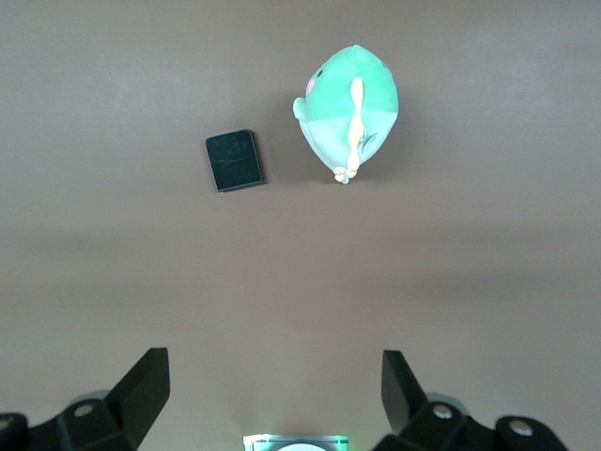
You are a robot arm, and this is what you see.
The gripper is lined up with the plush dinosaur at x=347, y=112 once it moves 5.9 cm right and 15.2 cm up.
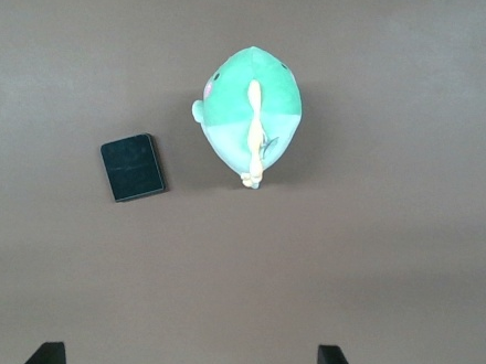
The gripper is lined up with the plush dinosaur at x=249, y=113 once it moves 3.8 cm right and 11.4 cm up.
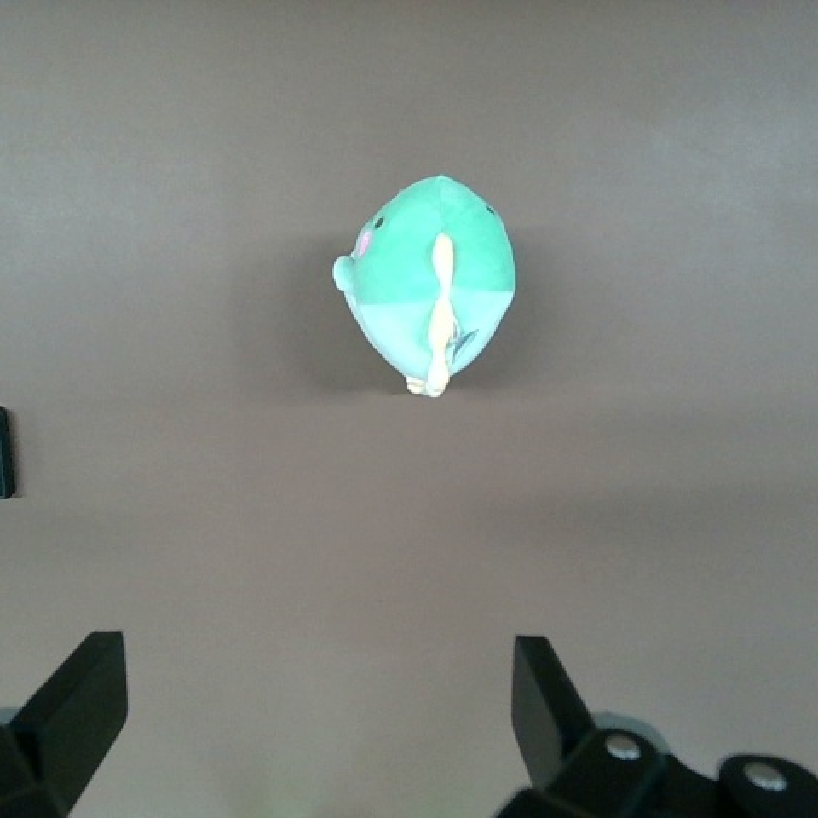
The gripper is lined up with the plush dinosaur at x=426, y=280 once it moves 4.7 cm right and 11.0 cm up.
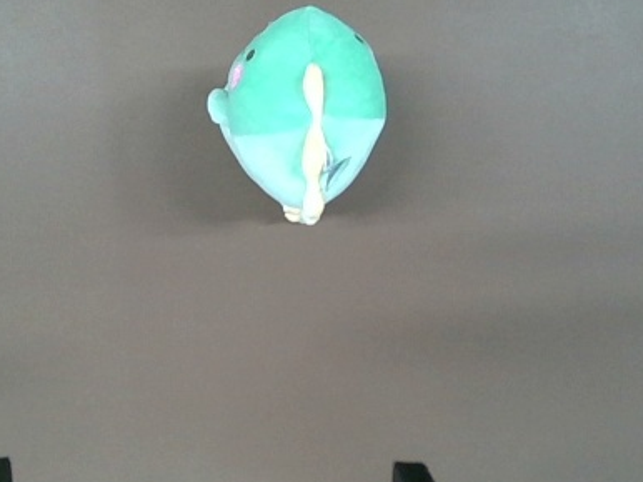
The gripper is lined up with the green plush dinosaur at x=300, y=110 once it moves 4.3 cm right and 11.2 cm up.
